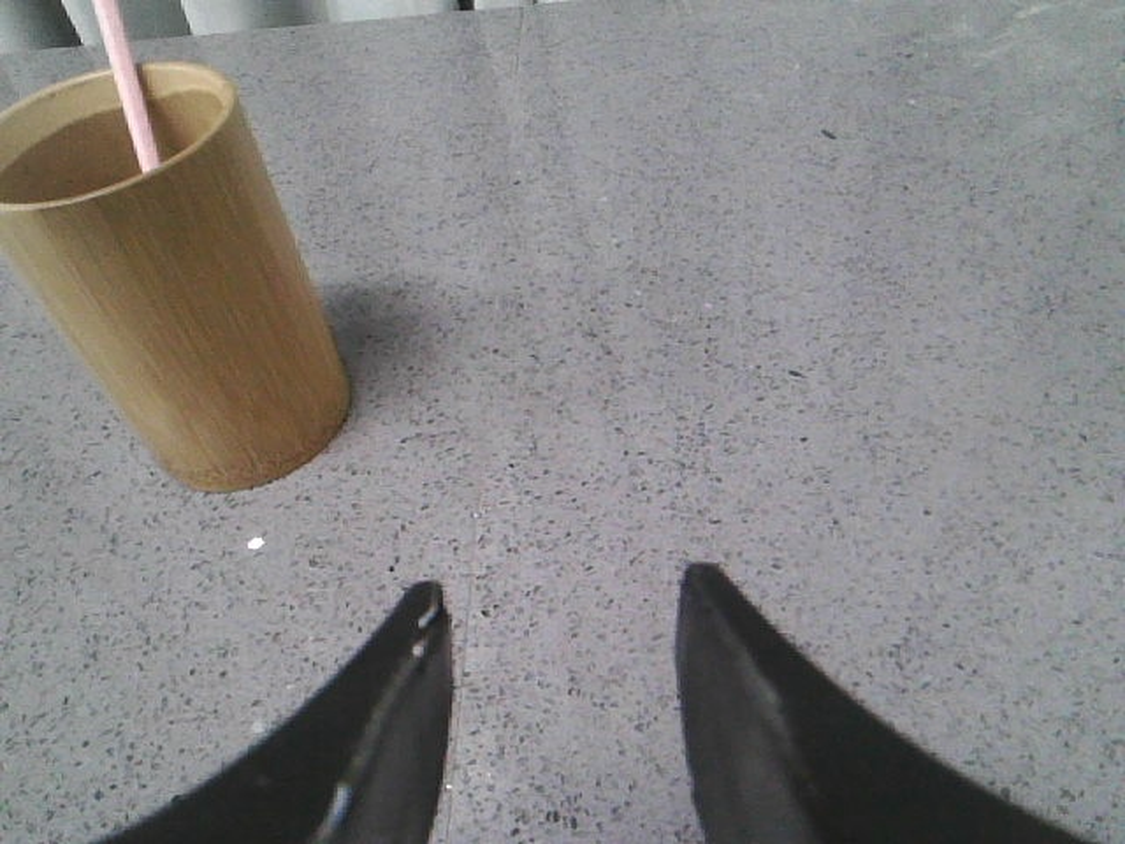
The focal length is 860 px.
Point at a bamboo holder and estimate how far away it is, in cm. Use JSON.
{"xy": [169, 273], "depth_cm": 25.0}
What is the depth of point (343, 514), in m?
0.31
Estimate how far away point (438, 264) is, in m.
0.41
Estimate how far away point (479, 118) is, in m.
0.49
